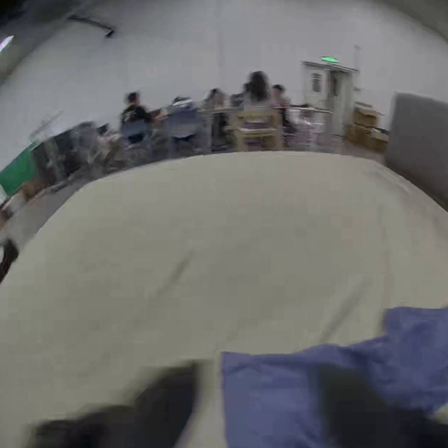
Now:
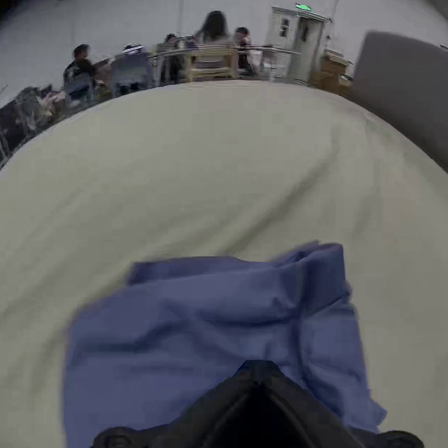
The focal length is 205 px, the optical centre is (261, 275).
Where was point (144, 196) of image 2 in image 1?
[274, 284]
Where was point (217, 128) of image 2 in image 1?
[308, 224]
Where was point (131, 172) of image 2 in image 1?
[256, 260]
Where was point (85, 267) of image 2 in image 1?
[240, 331]
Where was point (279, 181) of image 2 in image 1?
[358, 280]
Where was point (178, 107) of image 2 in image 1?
[267, 192]
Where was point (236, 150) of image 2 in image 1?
[327, 250]
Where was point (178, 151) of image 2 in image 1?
[286, 246]
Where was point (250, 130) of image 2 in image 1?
[332, 229]
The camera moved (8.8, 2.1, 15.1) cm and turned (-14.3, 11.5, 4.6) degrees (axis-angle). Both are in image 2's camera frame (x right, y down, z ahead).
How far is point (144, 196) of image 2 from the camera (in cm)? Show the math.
Match in image 1: (274, 284)
Lens distortion: too large to triangulate
Depth ≈ 20.9 cm
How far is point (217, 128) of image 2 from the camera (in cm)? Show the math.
Match in image 1: (308, 224)
Lens distortion: too large to triangulate
Depth ≈ 31.6 cm
